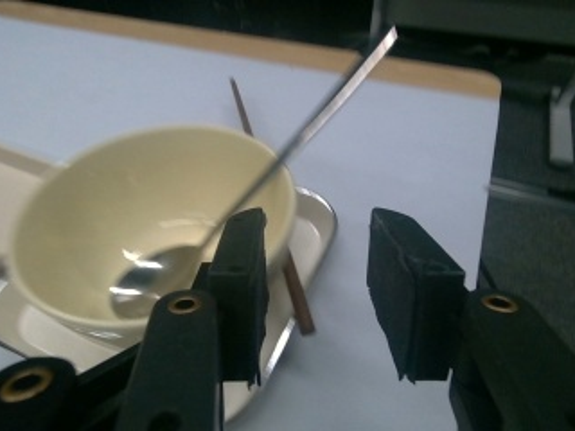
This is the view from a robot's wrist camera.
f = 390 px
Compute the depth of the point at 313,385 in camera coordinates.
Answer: around 18.1 cm
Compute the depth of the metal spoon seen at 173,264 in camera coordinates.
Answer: around 19.8 cm
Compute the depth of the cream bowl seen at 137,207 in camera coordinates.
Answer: around 22.0 cm
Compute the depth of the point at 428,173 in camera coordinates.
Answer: around 28.5 cm
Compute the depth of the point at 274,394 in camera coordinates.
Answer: around 17.9 cm
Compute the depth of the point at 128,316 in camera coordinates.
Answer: around 18.8 cm
